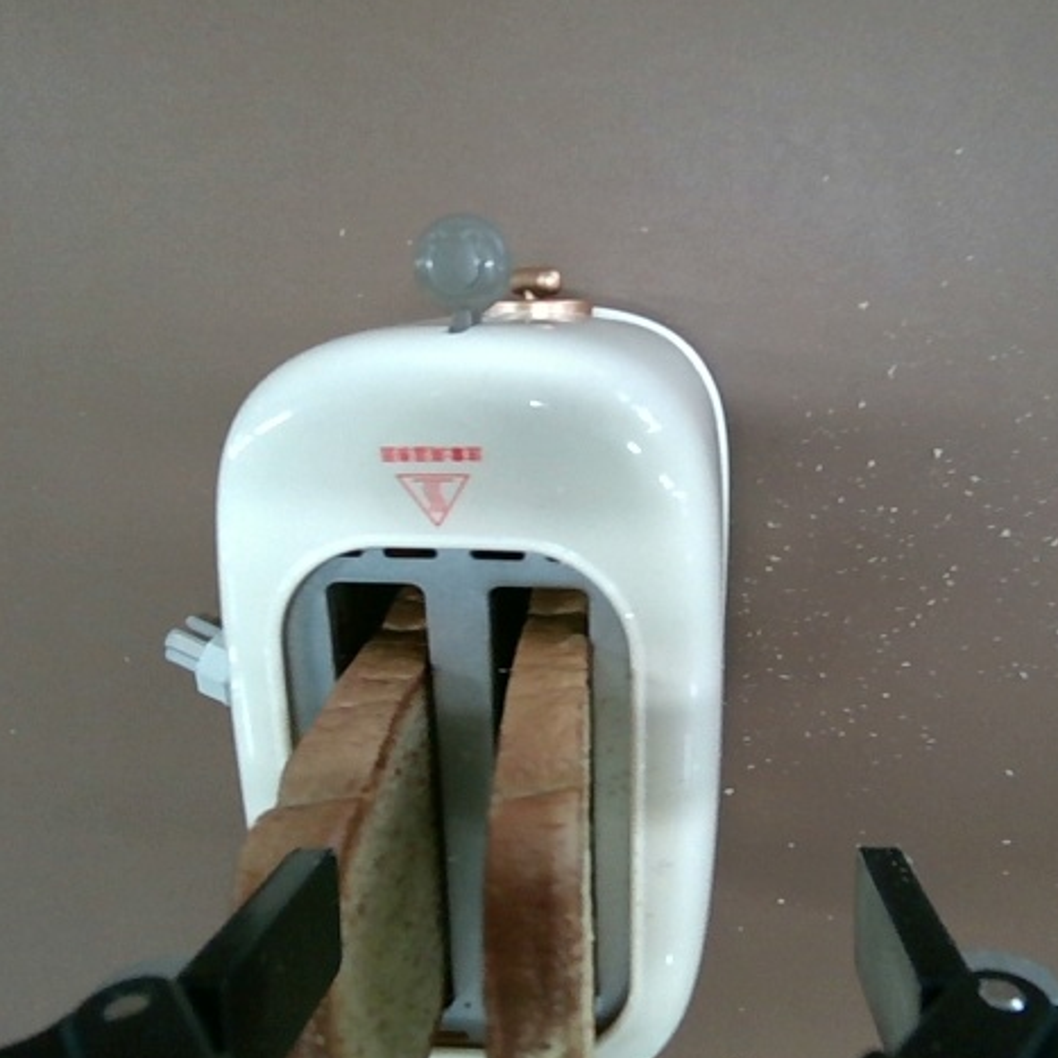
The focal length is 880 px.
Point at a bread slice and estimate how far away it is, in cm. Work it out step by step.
Pixel: (540, 832)
Opposite edges: (490, 830), (590, 828)
Span in pixels = sqrt((590 - 490)**2 + (830 - 828)**2) = 100 px
Actual span ~ 1.9 cm
Depth = focal length * actual span / span in pixels = 880 * 1.9 / 100 = 16.7 cm
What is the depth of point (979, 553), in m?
0.369
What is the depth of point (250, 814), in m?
0.239
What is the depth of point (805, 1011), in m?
0.435
